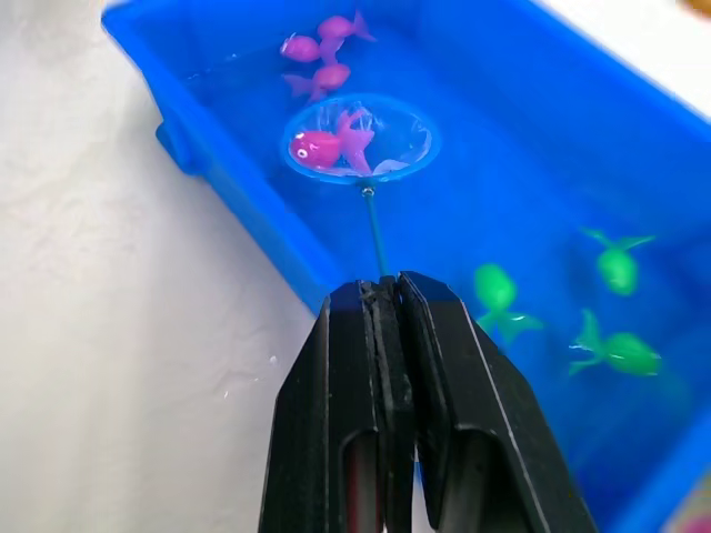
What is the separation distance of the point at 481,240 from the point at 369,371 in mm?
186

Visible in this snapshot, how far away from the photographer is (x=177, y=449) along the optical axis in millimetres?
195

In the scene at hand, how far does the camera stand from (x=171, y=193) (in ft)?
0.837

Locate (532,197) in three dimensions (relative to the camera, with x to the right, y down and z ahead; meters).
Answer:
(0.103, -0.037, 0.253)

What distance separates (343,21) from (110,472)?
0.276 metres

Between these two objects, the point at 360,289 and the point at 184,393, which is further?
the point at 184,393

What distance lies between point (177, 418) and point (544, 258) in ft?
0.658

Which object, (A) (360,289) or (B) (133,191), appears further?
(B) (133,191)

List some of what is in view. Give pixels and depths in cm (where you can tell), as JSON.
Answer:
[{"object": "small round blue-rimmed net", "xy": [358, 139]}, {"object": "pink toy fish", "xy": [317, 146], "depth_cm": 21.4}]

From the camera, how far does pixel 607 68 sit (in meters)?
0.223

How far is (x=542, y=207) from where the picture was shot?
0.251 metres

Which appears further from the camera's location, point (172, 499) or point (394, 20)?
point (394, 20)

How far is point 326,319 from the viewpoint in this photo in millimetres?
71

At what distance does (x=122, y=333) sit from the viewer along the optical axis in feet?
0.710

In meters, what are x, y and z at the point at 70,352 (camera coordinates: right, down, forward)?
(-0.138, 0.044, 0.210)

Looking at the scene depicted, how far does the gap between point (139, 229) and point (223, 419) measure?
0.383 feet

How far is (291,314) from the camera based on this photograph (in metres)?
0.226

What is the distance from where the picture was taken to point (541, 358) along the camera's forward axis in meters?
0.203
